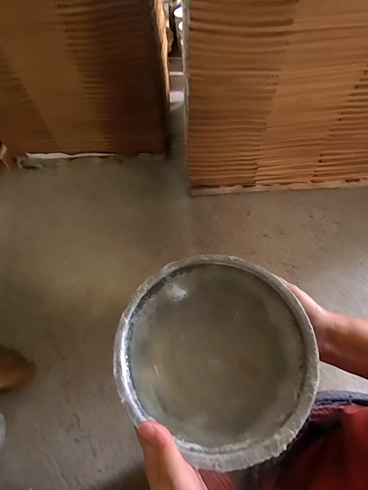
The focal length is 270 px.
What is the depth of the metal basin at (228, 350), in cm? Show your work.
Opposite edges: (220, 254), (220, 473)
Physical span ≈ 26.5 cm
Apparent span = 473 - 254 = 219 px
Distance from the camera = focal length × physical span / apparent span = 270 × 26.5 / 219 = 32.7 cm
